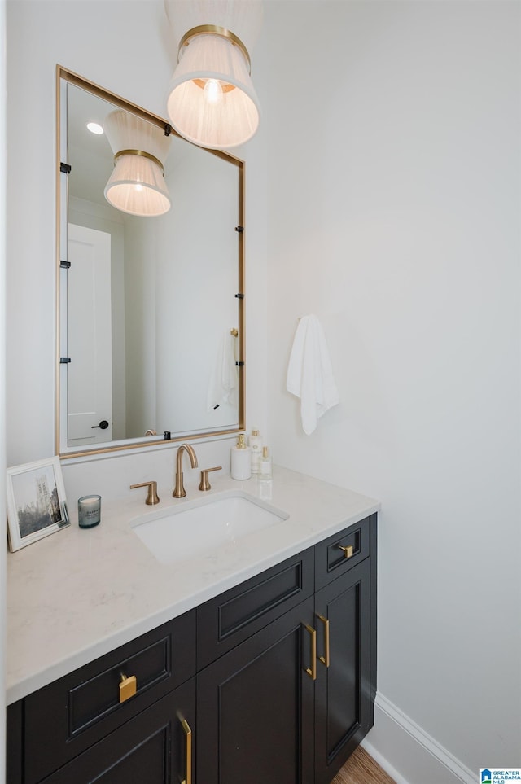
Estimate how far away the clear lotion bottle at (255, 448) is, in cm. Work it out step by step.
Edge pixels: (253, 428), (257, 474)
Physical size ≈ 21.0 cm
Apparent size = √((257 - 253)² + (474 - 428)²) = 46 px
Focal length ≈ 320 px
Distance from the camera = focal length × physical size / apparent size = 320 × 21.0 / 46 = 146.1 cm
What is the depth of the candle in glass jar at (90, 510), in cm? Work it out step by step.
Edge pixels: (89, 495), (89, 528)
Physical size ≈ 9.9 cm
Apparent size = 528 - 495 = 33 px
Distance from the camera = focal length × physical size / apparent size = 320 × 9.9 / 33 = 96.0 cm
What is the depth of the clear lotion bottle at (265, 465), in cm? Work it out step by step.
Edge pixels: (265, 446), (265, 480)
Physical size ≈ 14.4 cm
Apparent size = 480 - 446 = 34 px
Distance from the camera = focal length × physical size / apparent size = 320 × 14.4 / 34 = 135.5 cm
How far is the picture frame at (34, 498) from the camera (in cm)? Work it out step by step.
Edge pixels: (57, 457), (11, 552)
Physical size ≈ 29.2 cm
Apparent size = √((57 - 11)² + (552 - 457)²) = 106 px
Distance from the camera = focal length × physical size / apparent size = 320 × 29.2 / 106 = 88.2 cm
